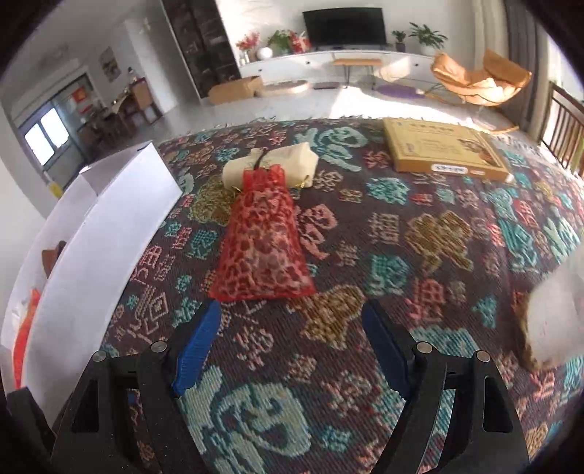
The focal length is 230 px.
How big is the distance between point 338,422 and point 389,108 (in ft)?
6.243

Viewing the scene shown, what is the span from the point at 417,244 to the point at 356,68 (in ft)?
8.211

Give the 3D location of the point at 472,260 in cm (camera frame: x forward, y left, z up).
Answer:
(15.7, -17.0, -1.8)

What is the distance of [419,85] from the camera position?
166.4cm

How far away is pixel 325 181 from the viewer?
259mm

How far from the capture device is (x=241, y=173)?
0.831ft

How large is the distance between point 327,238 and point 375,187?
8.8cm

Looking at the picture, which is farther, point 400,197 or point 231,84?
point 231,84

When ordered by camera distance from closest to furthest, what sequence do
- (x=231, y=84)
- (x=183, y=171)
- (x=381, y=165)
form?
1. (x=381, y=165)
2. (x=183, y=171)
3. (x=231, y=84)

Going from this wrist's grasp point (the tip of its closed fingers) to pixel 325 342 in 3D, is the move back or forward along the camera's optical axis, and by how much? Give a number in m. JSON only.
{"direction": "forward", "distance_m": 0.026}

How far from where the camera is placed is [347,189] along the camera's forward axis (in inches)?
9.62

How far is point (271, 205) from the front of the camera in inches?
7.25

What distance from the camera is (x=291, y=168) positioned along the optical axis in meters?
0.241

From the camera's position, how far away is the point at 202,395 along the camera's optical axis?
0.143 metres

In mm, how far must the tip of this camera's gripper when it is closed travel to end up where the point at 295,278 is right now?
44

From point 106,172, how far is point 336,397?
45.0 centimetres

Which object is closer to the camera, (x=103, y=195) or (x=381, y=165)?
(x=103, y=195)

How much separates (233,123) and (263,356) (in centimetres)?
204.8

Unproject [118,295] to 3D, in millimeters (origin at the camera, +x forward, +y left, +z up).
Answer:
(216, 212, -68)

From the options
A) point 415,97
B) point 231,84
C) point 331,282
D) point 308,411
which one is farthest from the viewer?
point 231,84

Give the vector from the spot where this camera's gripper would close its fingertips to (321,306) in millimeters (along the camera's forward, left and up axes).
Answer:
(44, -25, -15)

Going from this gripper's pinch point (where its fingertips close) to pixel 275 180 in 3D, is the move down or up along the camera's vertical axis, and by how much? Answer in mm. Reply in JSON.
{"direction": "up", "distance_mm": 93}

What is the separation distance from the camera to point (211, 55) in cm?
207.9

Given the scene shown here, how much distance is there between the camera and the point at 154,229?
0.272 meters

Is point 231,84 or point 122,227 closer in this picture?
point 122,227

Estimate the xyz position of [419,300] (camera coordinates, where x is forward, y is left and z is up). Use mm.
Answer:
(154, -105, -48)

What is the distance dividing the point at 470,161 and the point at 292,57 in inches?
102.64
